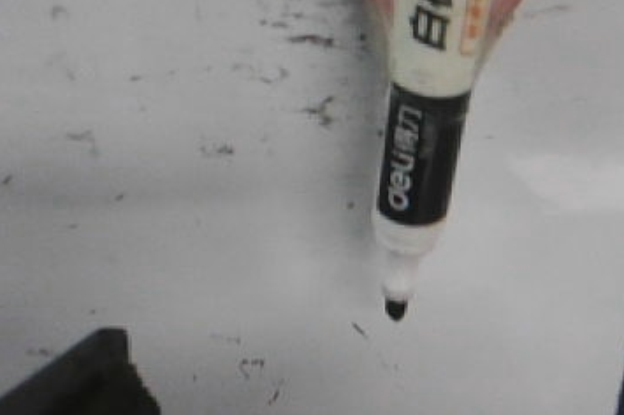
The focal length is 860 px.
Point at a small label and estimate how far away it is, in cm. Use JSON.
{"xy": [422, 123], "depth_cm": 14.7}
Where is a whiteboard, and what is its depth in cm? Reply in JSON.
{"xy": [106, 83], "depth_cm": 17.4}
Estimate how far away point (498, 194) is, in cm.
19.2
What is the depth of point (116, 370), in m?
0.101
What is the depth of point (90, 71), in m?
0.172
